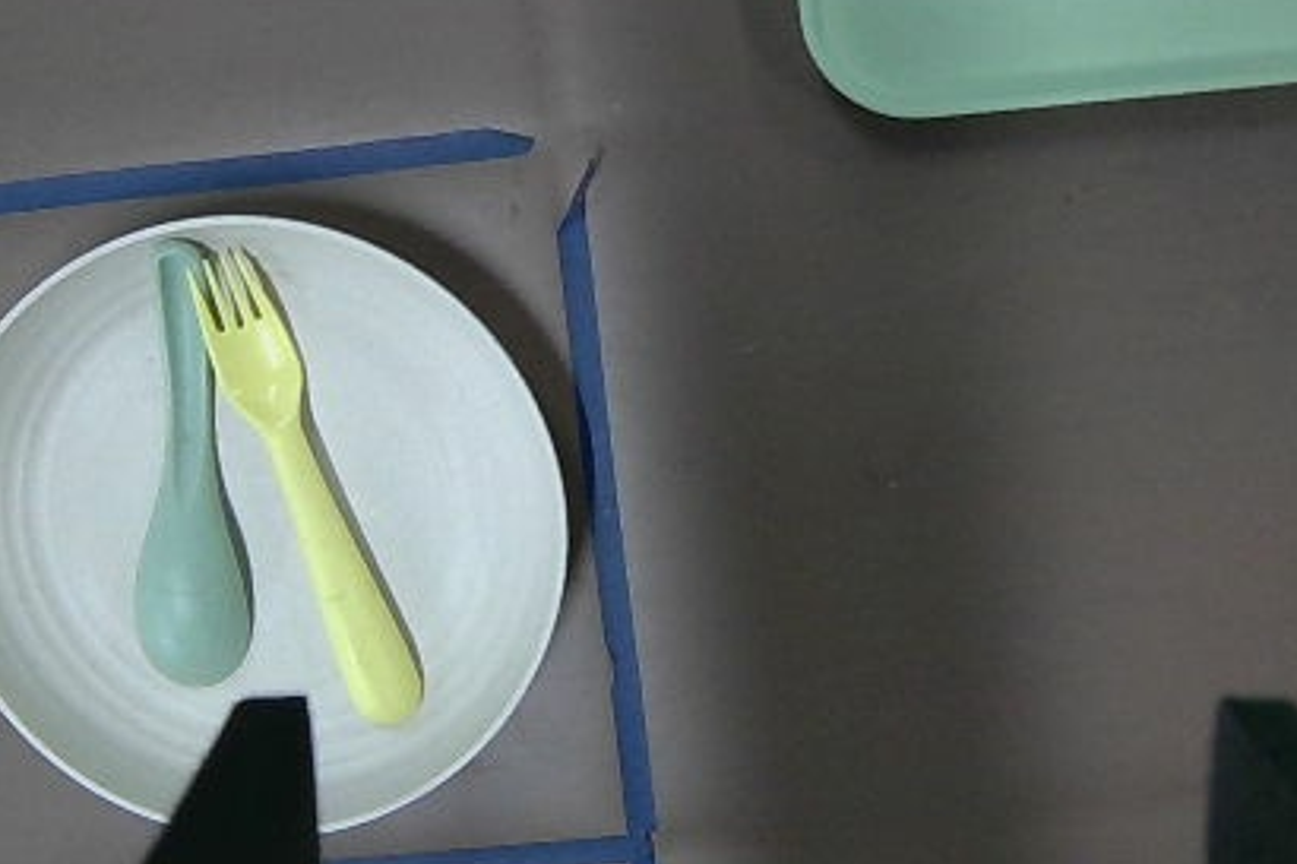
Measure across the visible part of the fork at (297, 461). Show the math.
Physical span ≈ 16.1 cm
Opposite edges: (212, 257), (405, 718)
Apparent span = sqrt((405 - 212)^2 + (718 - 257)^2) = 500 px
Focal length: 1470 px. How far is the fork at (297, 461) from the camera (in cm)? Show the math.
Distance = focal length * physical span / apparent span = 1470 * 16.1 / 500 = 47.3 cm
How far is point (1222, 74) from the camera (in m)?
0.443
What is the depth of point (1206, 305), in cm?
45.5
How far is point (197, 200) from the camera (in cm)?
46.7
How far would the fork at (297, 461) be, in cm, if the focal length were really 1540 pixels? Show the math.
Distance = focal length * physical span / apparent span = 1540 * 16.1 / 500 = 49.6 cm
